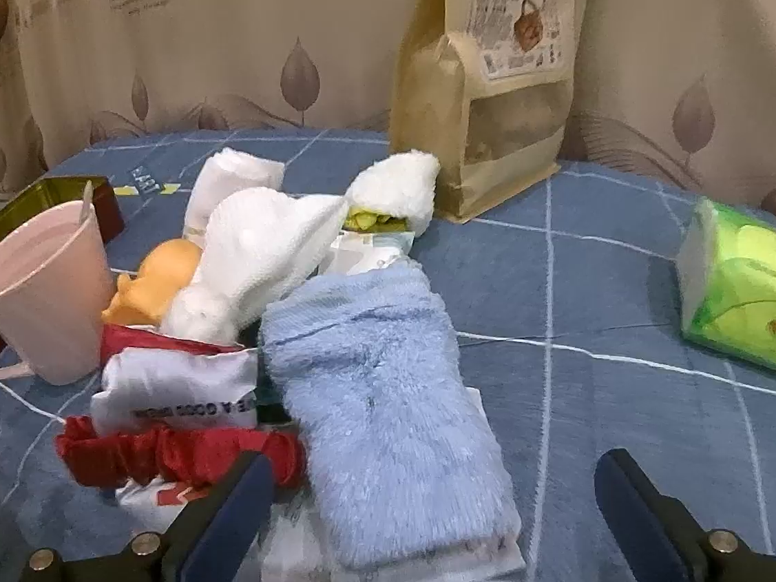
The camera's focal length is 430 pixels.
Does the blue towel seen at x=408, y=474 stretch wider than 0.1m?
=> No
What's the distance to the blue checked cloth seen at x=558, y=291 from the camera position? No need to be exact. Tell me briefly.
=> Around 0.26m.
I'm wondering how far the small white towel seen at x=396, y=185 is from the blue checked cloth seen at x=558, y=291. No need to be exact. Tell me briefly.
=> That's roughly 0.12m.
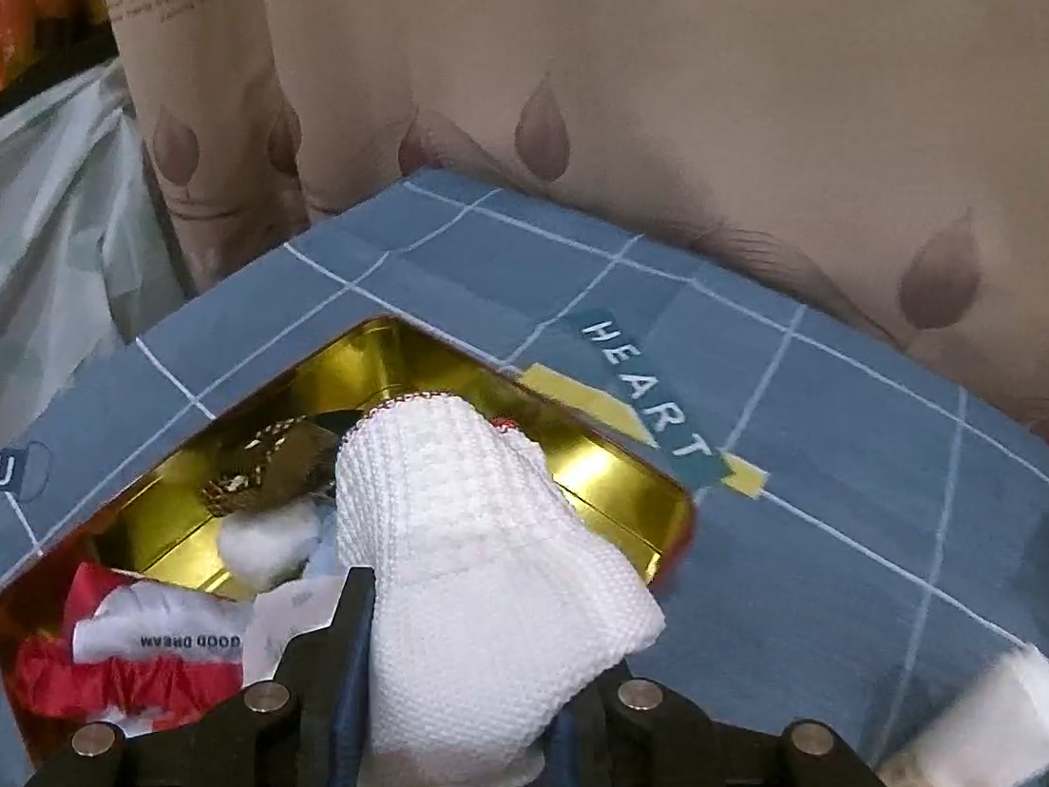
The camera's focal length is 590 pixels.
Does the white knitted cloth seen at x=505, y=605 stretch wider than 0.025m?
=> Yes
What's the distance to the white knitted cloth seen at x=505, y=605 from the camera position? No need to be exact. Tell me briefly.
=> Around 0.09m.
